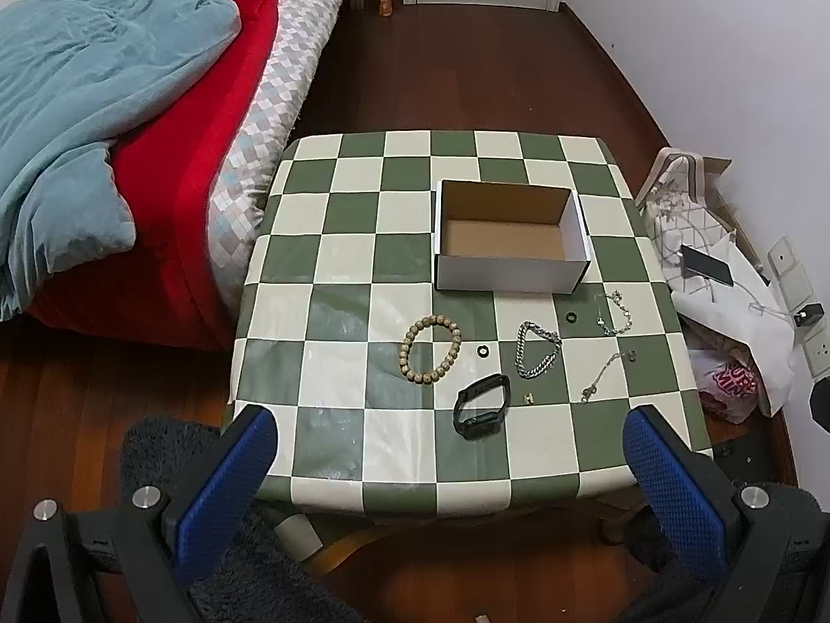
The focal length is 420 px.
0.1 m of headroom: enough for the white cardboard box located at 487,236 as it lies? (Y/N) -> Y
